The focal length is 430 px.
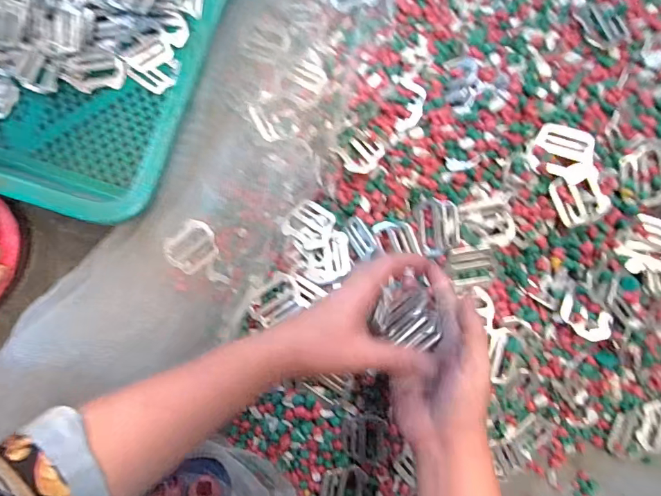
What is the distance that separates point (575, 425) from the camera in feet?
1.661

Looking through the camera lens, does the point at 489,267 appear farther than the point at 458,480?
Yes

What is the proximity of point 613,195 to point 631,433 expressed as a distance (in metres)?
0.299

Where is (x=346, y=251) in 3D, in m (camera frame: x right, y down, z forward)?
(0.017, 0.004, 0.458)

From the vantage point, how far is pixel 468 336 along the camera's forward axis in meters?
0.302

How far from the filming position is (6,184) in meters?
0.348

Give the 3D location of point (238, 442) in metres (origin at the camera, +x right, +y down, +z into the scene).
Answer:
(-0.099, 0.209, 0.458)

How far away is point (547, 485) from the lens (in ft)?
1.667

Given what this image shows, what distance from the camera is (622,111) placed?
0.426 m

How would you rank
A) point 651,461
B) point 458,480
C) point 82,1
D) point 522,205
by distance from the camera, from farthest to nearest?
point 651,461 → point 82,1 → point 522,205 → point 458,480

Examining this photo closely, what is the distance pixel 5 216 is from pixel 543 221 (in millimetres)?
548

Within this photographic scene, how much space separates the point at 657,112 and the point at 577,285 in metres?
0.190

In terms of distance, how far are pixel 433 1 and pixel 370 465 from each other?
1.673 feet

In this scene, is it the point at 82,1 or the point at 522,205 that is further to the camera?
the point at 82,1

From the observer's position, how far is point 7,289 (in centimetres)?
44.2

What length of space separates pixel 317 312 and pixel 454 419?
0.124 metres

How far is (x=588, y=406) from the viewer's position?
19.59 inches

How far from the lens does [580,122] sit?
0.424m

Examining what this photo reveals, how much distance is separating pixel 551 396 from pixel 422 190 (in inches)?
11.33

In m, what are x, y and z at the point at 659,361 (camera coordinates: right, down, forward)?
(0.385, 0.132, 0.498)

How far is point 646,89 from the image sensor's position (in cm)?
42.6

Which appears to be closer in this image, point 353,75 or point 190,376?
point 190,376

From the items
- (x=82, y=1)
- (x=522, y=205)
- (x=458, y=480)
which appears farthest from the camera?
(x=82, y=1)
